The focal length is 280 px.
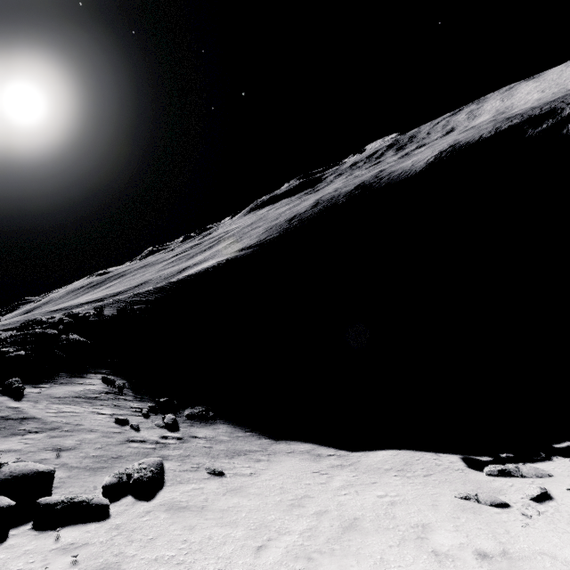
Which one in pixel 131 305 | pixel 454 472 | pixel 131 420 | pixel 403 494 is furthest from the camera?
pixel 131 305

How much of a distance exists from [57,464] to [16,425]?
3.83 metres

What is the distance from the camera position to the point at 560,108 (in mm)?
51875

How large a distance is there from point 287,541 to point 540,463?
1329cm

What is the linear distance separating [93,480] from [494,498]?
1552cm

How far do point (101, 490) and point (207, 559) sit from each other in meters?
4.96

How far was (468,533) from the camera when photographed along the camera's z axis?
31.3 feet

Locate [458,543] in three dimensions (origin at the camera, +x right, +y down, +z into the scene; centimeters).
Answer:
(548, 818, 901)

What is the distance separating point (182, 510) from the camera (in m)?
9.27

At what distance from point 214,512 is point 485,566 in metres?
8.18

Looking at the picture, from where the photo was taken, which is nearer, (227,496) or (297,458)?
(227,496)

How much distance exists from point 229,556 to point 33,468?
7.07 meters

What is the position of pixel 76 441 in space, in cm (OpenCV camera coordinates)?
(-891, 667, 1216)

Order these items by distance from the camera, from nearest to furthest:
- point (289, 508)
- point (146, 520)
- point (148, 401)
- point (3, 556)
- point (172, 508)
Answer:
point (3, 556) → point (146, 520) → point (172, 508) → point (289, 508) → point (148, 401)

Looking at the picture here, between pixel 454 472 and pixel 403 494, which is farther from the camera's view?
pixel 454 472

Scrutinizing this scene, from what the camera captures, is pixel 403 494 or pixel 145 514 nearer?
pixel 145 514

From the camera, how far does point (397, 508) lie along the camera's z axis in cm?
1073

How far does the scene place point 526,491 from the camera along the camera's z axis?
11.9 metres

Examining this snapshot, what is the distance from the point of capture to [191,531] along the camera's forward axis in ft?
27.6

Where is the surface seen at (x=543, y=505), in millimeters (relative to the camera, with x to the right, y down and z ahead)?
(10121, 8623, 11148)

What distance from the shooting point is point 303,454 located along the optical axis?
15.1m

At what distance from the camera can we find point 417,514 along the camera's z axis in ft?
34.3

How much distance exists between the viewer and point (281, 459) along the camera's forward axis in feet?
47.0
